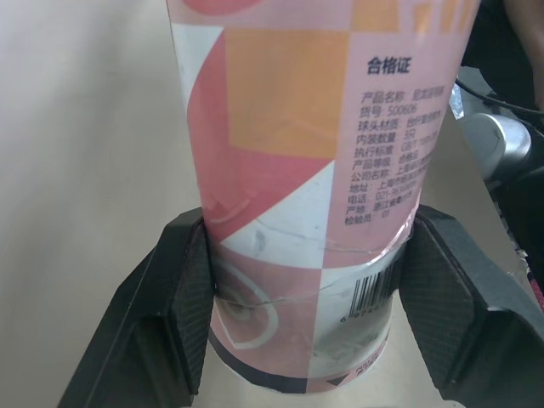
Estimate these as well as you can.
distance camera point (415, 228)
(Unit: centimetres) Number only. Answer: 7.6
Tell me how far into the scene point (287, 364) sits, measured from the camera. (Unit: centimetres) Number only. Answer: 7.9
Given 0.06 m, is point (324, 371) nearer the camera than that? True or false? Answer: false
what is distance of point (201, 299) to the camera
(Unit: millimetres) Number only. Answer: 73
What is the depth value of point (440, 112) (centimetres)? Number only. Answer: 6.3
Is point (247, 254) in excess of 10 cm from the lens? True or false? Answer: false
